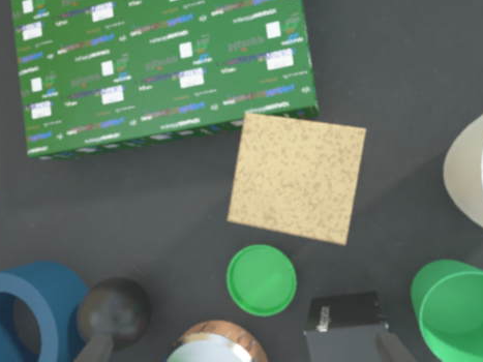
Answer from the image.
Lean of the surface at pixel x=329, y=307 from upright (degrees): 0
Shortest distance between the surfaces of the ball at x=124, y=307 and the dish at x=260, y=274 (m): 0.065
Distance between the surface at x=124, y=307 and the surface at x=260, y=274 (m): 0.107
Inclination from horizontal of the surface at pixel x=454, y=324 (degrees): 0
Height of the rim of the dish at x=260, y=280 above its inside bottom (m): 0.007
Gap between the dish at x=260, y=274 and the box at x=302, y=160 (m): 0.035
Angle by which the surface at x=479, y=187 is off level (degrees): 89
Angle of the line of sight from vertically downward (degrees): 15
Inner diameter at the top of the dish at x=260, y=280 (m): 0.053
